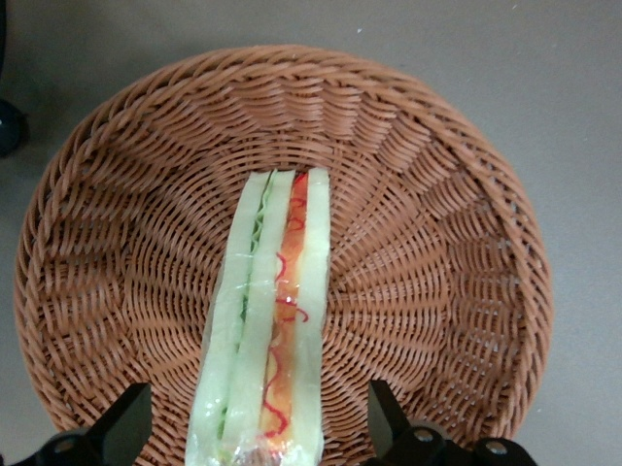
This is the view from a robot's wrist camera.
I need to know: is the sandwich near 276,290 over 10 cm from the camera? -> Yes.
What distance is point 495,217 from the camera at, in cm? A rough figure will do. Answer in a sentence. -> Point 495,217 appears at a camera distance of 20 cm.
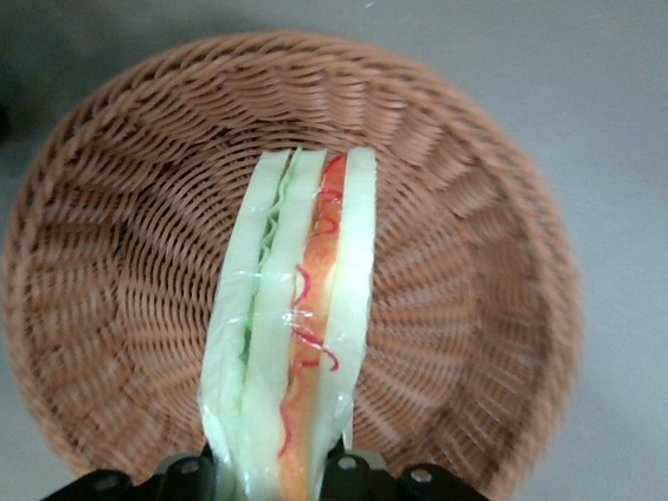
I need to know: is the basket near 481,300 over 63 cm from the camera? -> No.
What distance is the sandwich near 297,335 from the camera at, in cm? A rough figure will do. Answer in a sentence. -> The sandwich near 297,335 appears at a camera distance of 13 cm.
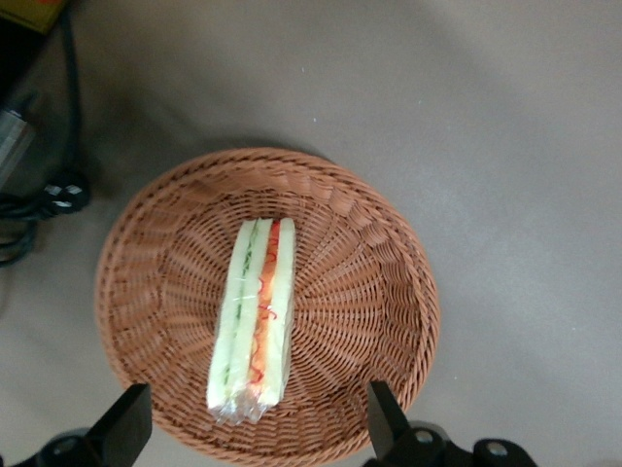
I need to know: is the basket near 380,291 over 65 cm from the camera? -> No.
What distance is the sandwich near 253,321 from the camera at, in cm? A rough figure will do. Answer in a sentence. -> The sandwich near 253,321 appears at a camera distance of 28 cm.
